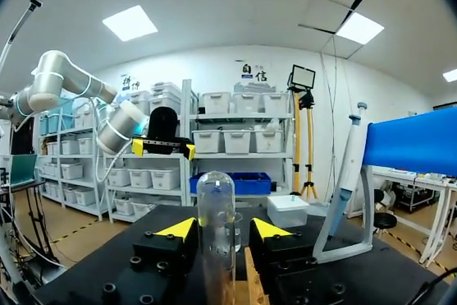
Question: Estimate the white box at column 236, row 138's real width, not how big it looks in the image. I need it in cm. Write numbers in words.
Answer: Twenty-four centimetres

